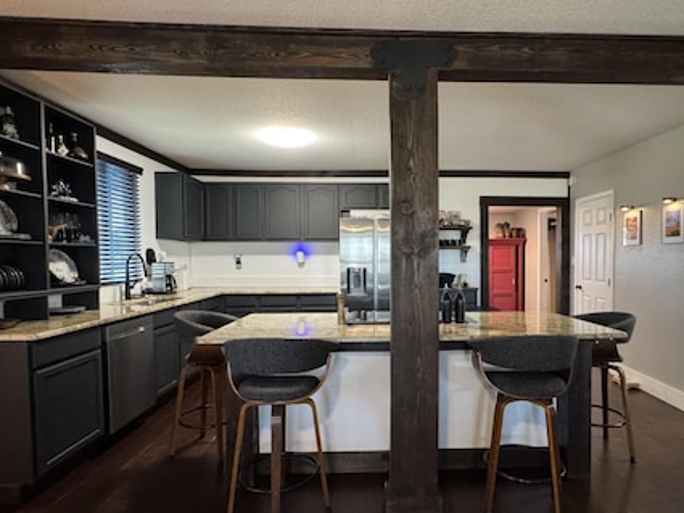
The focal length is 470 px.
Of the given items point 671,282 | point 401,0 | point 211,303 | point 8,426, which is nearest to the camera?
point 401,0

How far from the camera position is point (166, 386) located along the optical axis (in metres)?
4.22

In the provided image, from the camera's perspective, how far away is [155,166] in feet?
17.3

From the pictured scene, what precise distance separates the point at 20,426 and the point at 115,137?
2.67 m

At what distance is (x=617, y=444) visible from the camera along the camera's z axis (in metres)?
3.06

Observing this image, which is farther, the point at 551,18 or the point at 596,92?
the point at 596,92

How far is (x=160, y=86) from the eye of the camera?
3.20 m

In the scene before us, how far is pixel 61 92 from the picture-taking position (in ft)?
11.1

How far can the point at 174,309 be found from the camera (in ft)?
14.2

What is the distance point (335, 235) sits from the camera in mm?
5850

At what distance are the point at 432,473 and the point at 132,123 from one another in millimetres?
3552

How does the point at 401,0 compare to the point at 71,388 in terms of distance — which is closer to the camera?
the point at 401,0

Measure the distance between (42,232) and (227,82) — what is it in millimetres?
1532

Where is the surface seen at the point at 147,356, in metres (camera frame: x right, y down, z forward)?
(-1.52, 0.80, 3.86)

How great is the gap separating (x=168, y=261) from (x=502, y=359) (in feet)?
13.9

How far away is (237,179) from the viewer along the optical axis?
607 cm

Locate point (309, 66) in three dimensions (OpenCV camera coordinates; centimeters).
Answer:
(-15, -93, 236)

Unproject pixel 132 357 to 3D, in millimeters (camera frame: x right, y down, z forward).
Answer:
(-1535, 764, 3626)

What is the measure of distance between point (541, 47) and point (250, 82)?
5.73ft

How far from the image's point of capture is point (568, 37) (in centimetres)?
227

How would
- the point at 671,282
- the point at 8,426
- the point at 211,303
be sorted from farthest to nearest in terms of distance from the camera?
the point at 211,303 → the point at 671,282 → the point at 8,426

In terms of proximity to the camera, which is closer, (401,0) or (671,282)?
(401,0)

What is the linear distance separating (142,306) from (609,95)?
392 cm
